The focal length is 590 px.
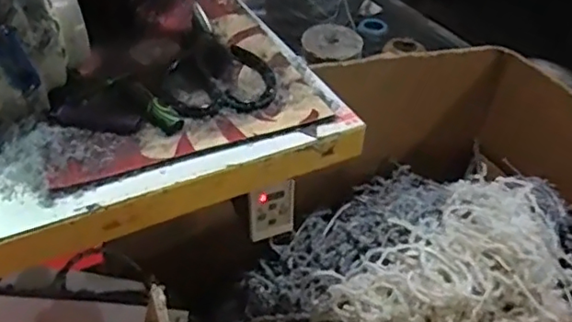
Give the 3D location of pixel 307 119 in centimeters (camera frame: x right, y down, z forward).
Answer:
(2.0, -4.0, 55.4)

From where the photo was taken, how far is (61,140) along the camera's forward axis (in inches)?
20.20

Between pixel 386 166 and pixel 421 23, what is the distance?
1.065m

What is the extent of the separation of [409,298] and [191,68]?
1.166ft

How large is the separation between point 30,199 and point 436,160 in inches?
30.51

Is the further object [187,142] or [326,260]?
[326,260]

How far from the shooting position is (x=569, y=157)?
92.4 centimetres

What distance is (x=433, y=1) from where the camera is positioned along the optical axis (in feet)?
7.569

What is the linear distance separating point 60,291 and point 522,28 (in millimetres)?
2066

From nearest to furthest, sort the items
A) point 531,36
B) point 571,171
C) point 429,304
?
1. point 429,304
2. point 571,171
3. point 531,36

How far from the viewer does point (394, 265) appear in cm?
69.1

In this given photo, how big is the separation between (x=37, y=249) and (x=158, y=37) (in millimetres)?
285

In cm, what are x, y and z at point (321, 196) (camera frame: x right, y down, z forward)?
(5.9, 5.9, 98.0)

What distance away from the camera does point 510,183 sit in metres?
0.774

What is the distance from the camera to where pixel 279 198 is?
0.666 metres

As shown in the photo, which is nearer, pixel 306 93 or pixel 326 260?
pixel 306 93

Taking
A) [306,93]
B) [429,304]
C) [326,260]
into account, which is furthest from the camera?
[326,260]

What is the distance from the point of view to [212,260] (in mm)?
921

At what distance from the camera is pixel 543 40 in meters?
2.208

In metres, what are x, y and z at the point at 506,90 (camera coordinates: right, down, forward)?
(0.378, -0.121, 1.005)

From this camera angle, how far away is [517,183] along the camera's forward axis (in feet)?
2.534

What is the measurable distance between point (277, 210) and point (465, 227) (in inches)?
8.99
